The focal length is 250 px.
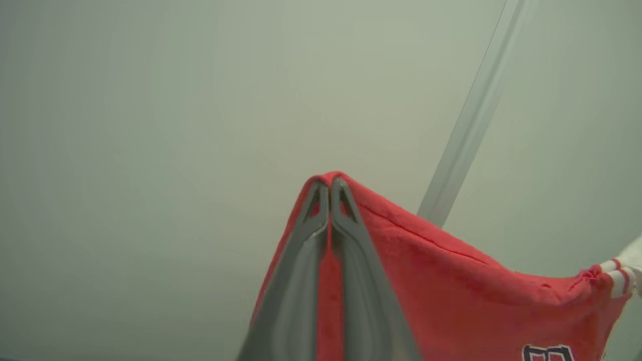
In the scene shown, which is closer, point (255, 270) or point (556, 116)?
point (255, 270)

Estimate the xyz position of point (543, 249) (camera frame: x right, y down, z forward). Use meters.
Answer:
(0.584, 0.183, 0.633)

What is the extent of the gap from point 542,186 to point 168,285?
2.807 feet

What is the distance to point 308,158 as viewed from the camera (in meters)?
0.467

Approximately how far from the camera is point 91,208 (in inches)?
16.16

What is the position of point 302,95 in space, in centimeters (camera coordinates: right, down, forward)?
(-3.3, -15.4, 43.9)

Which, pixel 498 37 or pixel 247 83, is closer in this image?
pixel 247 83

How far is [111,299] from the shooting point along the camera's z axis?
45.0 centimetres

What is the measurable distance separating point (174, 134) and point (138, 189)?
0.379ft

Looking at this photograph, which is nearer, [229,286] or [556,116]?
[229,286]

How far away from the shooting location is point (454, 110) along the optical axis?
502 mm

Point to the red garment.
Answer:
[452,292]

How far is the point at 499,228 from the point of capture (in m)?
0.588

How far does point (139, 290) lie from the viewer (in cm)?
45.7

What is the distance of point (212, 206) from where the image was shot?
451 mm

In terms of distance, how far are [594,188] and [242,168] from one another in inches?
34.78

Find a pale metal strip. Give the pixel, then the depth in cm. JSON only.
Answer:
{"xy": [472, 115], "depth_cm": 51.0}

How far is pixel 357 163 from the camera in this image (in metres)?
0.488

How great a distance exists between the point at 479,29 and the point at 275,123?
0.448m

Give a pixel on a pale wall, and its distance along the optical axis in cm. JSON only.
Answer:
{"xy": [148, 124], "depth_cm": 40.0}
